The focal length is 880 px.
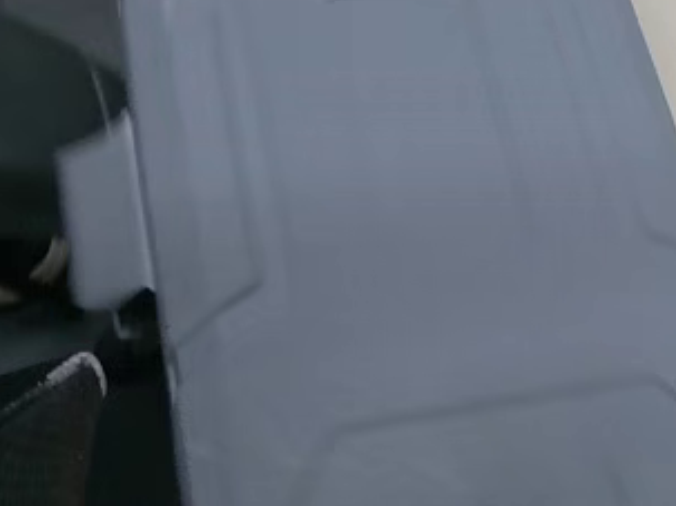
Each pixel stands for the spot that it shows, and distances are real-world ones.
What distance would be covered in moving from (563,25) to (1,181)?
29.2 centimetres

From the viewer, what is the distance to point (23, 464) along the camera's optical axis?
0.074m

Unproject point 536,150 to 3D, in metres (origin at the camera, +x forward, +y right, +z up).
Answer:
(0.192, 0.043, 0.022)

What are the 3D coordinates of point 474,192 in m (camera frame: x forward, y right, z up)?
(0.184, 0.028, 0.012)

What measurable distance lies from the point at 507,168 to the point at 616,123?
0.030 meters

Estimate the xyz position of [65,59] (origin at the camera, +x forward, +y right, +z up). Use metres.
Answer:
(0.431, -0.132, 0.093)

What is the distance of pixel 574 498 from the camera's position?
0.166 m

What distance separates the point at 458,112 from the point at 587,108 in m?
0.031

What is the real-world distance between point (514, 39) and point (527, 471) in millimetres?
98

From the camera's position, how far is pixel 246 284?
0.545ft

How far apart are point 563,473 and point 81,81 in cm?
34.1

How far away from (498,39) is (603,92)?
0.087 ft

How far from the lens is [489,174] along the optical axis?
186 millimetres

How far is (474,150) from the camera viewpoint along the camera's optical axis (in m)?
0.188

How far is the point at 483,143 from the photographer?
0.189 metres

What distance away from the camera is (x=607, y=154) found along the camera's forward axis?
194mm

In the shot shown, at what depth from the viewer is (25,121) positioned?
403mm

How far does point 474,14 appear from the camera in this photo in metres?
0.203
